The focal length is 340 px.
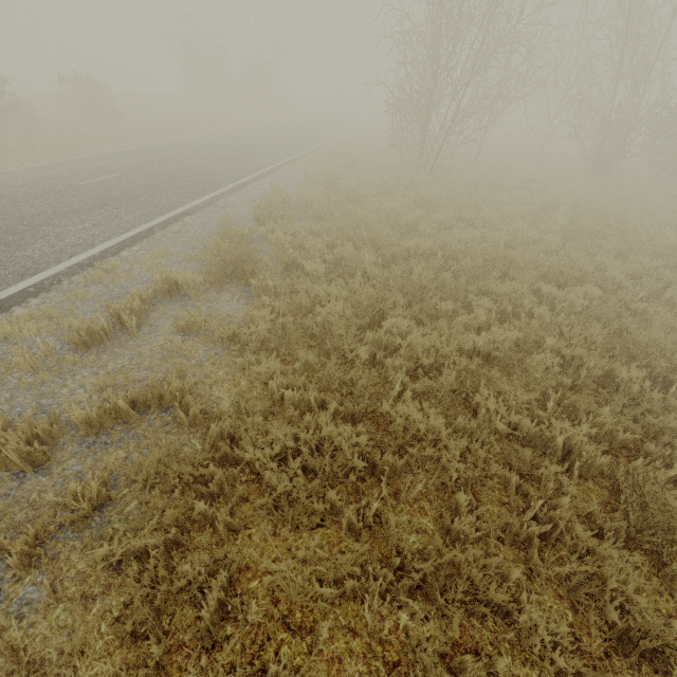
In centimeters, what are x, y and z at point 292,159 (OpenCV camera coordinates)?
(-226, -879, 1659)

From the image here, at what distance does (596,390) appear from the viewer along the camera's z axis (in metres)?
4.84

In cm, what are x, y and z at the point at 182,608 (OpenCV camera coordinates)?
(-118, 204, 256)

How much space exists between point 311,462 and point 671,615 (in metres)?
3.17

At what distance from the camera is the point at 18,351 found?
4.26m

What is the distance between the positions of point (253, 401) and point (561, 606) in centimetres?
328

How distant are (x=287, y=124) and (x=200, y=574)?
113ft

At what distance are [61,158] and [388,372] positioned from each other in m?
16.5

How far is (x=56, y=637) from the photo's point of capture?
7.70 ft

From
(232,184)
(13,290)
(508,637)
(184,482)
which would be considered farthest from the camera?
(232,184)

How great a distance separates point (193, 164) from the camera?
43.9ft

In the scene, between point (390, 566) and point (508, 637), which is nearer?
point (508, 637)

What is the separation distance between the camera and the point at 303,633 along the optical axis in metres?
2.49

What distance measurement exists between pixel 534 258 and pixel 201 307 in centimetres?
709

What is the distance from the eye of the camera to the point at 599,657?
8.16 ft

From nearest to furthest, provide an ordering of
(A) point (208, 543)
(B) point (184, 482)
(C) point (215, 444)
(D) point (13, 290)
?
(A) point (208, 543), (B) point (184, 482), (C) point (215, 444), (D) point (13, 290)

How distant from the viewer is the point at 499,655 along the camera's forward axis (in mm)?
2461

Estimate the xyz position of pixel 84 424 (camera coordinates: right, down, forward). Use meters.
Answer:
(-2.53, 0.86, 3.37)

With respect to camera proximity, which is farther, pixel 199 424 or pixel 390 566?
pixel 199 424

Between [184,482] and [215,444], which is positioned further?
[215,444]
